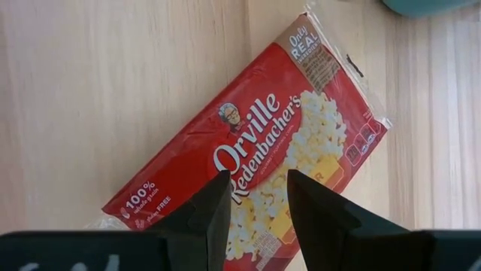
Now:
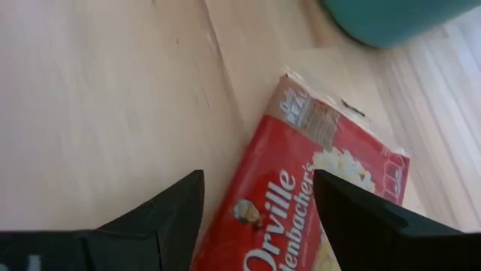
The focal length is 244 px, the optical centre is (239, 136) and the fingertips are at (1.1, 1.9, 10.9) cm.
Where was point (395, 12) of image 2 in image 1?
out of view
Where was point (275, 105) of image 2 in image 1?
[285, 36]
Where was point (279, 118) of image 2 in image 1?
[284, 48]
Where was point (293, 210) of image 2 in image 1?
[269, 129]
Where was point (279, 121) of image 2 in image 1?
[284, 51]
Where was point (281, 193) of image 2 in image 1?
[264, 111]
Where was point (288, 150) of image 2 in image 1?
[283, 79]
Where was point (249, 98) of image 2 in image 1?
[263, 26]
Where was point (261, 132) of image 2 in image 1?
[265, 55]
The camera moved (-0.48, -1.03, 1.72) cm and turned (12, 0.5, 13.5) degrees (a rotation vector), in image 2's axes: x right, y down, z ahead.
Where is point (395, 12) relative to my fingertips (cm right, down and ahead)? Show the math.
Same point in image 1: out of view, so can't triangulate
Estimated depth: about 14.8 cm
Right of the camera: about 9.6 cm
Down from the camera: about -7.6 cm
Offset = (right, down, depth) - fingertips = (9.6, -7.6, 14.8) - (1.1, 1.9, 10.9) = (8.5, -9.5, 3.9) cm
Between the fingers? no
